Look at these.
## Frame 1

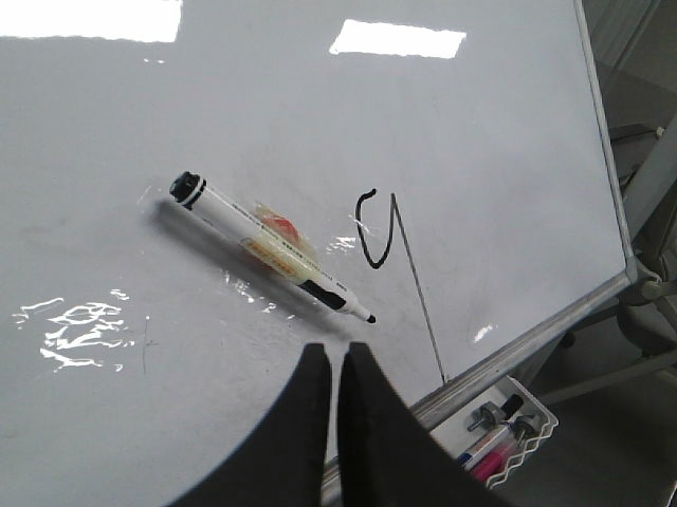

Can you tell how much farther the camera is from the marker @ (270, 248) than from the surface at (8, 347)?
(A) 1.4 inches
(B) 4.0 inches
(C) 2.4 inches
C
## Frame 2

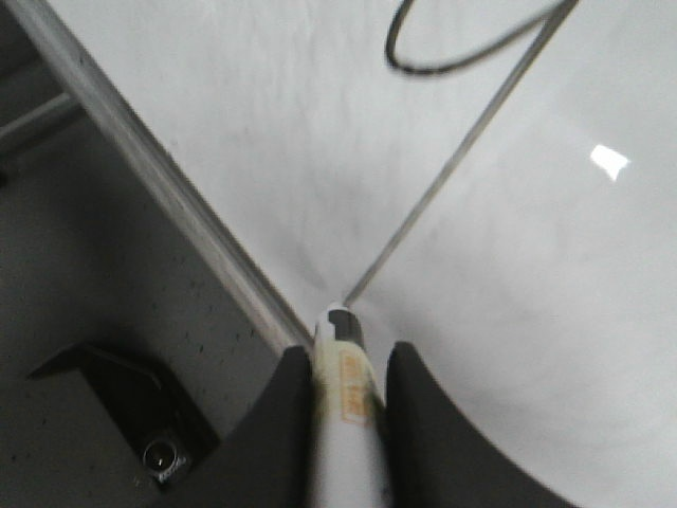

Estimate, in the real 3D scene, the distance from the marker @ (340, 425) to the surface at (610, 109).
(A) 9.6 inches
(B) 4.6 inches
B
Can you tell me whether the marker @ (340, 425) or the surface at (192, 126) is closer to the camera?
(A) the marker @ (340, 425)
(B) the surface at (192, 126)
A
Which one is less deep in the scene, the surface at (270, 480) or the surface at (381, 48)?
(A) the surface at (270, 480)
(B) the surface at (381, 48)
A
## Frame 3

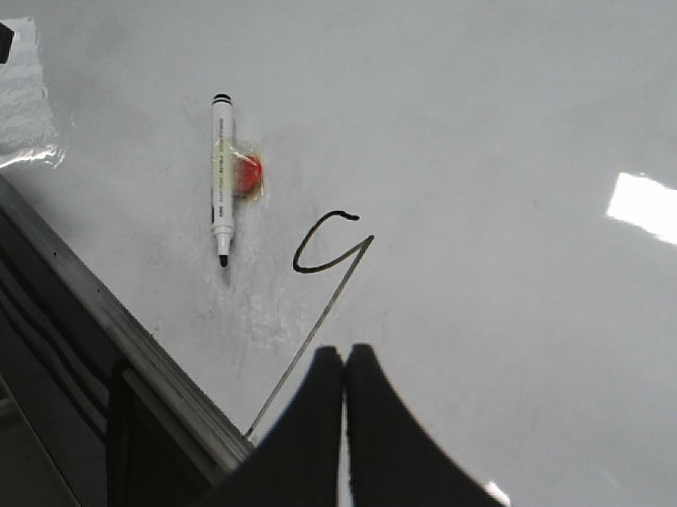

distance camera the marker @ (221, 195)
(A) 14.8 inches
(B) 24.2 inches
A
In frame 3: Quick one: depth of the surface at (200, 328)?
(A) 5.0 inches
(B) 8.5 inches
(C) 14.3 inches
C
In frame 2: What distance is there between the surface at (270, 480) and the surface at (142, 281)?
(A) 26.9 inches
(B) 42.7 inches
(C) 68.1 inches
B
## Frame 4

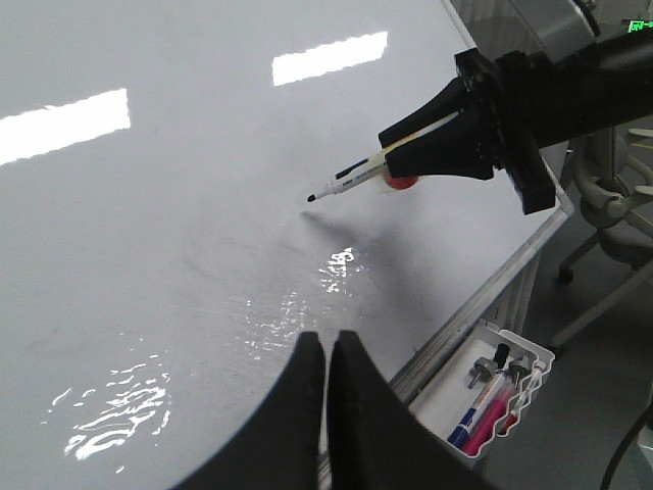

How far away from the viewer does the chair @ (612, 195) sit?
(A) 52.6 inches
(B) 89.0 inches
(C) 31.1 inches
A
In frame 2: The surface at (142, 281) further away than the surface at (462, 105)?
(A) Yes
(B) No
A
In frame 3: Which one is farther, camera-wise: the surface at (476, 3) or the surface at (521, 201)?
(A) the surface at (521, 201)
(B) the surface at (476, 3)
B
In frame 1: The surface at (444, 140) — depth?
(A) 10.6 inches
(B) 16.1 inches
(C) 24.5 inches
B
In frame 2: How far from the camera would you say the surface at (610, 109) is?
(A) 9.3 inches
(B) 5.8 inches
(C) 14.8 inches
B
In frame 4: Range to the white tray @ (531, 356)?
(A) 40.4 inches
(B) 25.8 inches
B
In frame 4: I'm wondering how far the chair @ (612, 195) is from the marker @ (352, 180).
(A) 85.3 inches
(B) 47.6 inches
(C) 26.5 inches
B
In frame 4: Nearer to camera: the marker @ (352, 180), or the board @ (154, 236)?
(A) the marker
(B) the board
B
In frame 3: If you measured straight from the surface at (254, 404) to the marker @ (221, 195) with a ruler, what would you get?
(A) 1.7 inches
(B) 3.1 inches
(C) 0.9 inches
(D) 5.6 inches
D
